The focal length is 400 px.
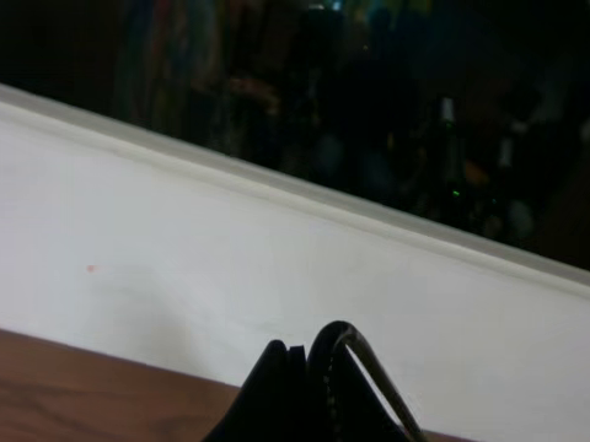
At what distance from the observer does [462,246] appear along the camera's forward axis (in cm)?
56.2

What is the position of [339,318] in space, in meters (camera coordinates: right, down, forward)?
(0.070, 0.151, 0.616)

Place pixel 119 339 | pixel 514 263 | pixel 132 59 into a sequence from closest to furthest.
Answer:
pixel 132 59, pixel 514 263, pixel 119 339

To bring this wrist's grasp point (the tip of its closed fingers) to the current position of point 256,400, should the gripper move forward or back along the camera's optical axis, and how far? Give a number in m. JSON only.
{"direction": "back", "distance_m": 0.030}

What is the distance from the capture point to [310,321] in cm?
61.9

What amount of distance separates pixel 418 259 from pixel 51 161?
0.509 meters

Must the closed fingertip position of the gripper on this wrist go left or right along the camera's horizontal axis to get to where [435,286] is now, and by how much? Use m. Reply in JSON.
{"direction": "right", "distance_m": 0.206}

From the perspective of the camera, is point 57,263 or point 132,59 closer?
point 132,59

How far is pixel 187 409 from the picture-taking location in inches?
24.73

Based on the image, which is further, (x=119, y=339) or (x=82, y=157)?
(x=119, y=339)

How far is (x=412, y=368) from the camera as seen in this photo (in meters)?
0.659

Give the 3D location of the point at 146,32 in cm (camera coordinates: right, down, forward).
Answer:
(-18.4, -23.5, 49.9)

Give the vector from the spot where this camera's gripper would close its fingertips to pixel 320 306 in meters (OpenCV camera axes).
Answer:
(0.037, 0.096, 0.511)

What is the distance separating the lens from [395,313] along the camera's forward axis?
0.608m

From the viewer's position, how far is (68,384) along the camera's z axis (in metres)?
0.603

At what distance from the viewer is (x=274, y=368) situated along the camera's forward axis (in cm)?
7.6

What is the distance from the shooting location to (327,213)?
1.769 feet

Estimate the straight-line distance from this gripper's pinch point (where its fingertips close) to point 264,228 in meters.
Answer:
0.459

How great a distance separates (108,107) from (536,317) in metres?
0.693

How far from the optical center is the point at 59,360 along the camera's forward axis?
2.073 feet

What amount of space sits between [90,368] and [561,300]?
29.03 inches

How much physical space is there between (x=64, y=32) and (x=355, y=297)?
51.8cm

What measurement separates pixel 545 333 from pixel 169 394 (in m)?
0.607

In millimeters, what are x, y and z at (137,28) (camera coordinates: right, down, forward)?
(-194, -237, 494)

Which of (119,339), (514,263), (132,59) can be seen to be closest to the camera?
(132,59)

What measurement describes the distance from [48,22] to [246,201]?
0.319m

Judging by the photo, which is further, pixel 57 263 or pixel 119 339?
pixel 119 339
